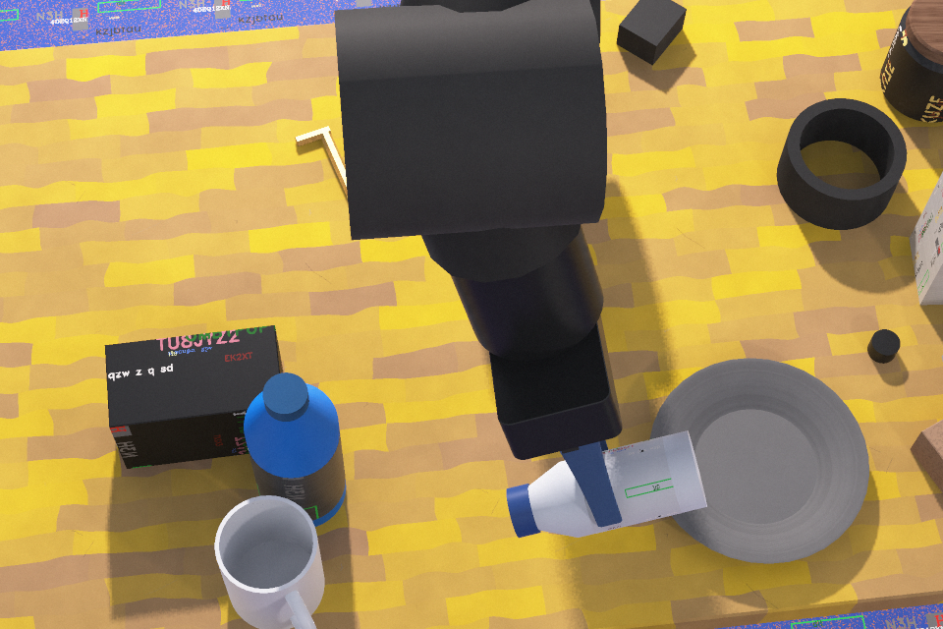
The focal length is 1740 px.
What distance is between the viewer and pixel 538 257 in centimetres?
82.9

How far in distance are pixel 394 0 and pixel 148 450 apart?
121.2cm

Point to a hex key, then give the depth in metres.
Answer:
(330, 149), 1.433 metres

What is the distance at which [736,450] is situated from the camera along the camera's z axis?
52.16 inches

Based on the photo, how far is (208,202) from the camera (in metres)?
1.418

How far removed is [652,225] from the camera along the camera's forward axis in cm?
141.7

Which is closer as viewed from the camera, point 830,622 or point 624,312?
point 624,312

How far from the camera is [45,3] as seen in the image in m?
2.356

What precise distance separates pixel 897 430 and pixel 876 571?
116 mm

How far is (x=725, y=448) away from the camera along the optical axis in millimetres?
1325

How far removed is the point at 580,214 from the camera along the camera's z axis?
2.621ft

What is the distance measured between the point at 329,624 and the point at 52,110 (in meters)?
0.504

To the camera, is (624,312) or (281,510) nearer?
(281,510)

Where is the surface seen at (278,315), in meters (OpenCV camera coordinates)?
(-0.152, 0.001, 1.373)

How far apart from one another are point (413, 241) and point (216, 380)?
228mm

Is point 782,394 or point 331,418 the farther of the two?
point 782,394

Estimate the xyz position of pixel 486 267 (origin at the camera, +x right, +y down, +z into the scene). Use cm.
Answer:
(0.7, -2.2, 82.9)

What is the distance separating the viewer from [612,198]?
4.683 ft
